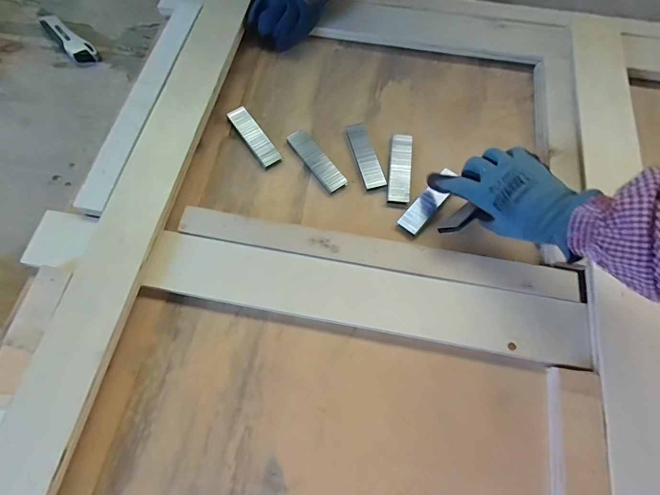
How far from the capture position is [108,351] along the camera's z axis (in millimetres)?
382

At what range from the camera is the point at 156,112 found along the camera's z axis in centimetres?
49.4

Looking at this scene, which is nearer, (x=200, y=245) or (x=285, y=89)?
(x=200, y=245)

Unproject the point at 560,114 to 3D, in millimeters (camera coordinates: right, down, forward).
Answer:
(313, -181, 493)

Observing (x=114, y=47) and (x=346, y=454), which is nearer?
(x=346, y=454)

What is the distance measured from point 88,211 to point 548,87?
24.83 inches

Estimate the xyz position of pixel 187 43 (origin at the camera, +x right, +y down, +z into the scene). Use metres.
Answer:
(-0.213, -0.304, 0.542)

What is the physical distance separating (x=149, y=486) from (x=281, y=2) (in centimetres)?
62.8

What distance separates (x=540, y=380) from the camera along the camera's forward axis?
1.254 feet

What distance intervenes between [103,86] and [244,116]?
9.85 inches

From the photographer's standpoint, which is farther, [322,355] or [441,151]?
[441,151]

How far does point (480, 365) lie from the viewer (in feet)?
1.278

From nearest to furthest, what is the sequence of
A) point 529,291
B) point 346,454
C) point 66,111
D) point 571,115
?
point 346,454 → point 529,291 → point 571,115 → point 66,111

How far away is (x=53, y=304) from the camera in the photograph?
394 mm

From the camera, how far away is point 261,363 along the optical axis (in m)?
0.396

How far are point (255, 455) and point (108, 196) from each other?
13.55 inches

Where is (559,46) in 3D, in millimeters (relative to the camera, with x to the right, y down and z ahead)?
(336, -295, 533)

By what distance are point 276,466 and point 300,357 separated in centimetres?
10.4

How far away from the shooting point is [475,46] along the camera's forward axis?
566 mm

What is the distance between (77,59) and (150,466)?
0.602 m

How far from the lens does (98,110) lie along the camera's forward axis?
1.808ft

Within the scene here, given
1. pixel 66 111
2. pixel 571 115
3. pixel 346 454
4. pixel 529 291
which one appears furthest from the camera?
pixel 66 111

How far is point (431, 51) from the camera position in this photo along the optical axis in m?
0.570
